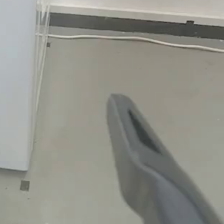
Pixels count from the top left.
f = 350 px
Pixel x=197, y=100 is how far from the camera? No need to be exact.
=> Roughly 89 cm.
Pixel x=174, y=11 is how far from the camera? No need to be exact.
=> Roughly 102 cm.
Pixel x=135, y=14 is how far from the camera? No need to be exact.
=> Roughly 101 cm.
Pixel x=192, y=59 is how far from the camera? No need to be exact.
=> Roughly 100 cm.
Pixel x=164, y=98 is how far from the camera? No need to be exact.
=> Roughly 87 cm.
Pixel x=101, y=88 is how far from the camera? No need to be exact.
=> Roughly 86 cm.
